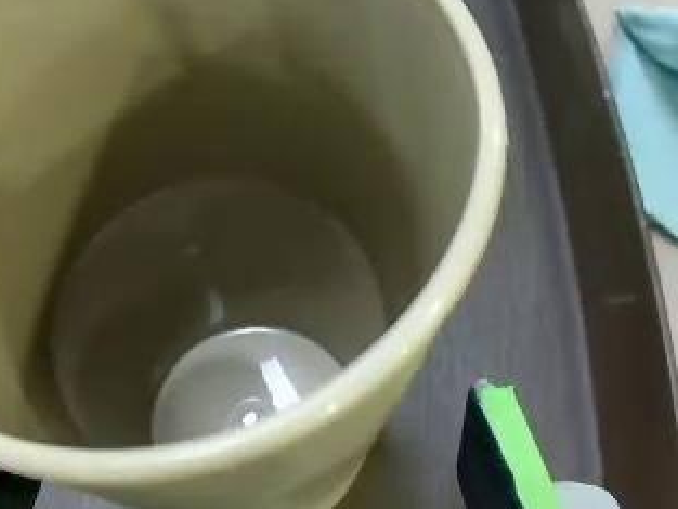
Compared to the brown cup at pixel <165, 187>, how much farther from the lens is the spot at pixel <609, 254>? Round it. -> 3 in
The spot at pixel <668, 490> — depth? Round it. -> 8 in
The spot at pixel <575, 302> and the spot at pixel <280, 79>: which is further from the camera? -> the spot at pixel <575, 302>
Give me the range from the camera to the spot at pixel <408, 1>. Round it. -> 4 in
